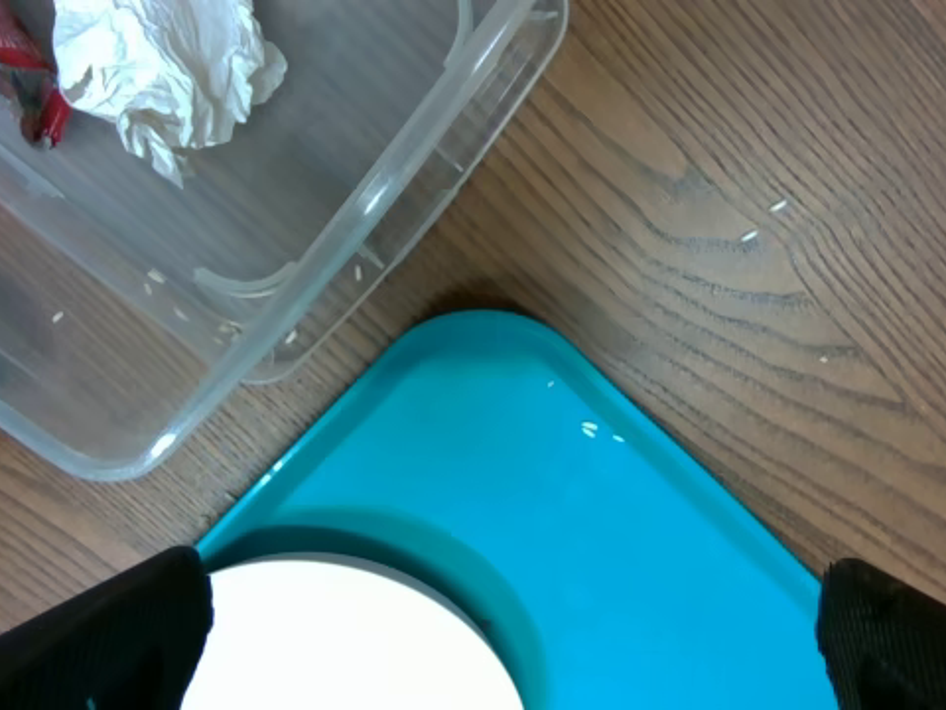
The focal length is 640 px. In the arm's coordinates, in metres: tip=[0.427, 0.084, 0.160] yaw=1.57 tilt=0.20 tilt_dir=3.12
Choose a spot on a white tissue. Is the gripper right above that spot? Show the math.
White tissue: pixel (170, 66)
Where the gripper would land: (514, 339)
Error right in the image ≈ -0.102 m
Error up in the image ≈ 0.091 m
Image right, in the arm's axes = (cos(yaw), sin(yaw)) = (cos(1.57), sin(1.57)) = (0.001, 1.000)
Image up, in the arm's axes = (-sin(yaw), cos(yaw)) = (-1.000, 0.001)
Move = error right × image right + error up × image up = -0.102 × (0.001, 1.000) + 0.091 × (-1.000, 0.001) = (-0.091, -0.102) m
New position = tip + move = (0.427, 0.084) + (-0.091, -0.102) = (0.336, -0.018) m
Length of the move = √((-0.091)² + (-0.102)²) = 0.137 m
Lined up (within 0.02 m)? 0.137 ≥ 0.02, so no
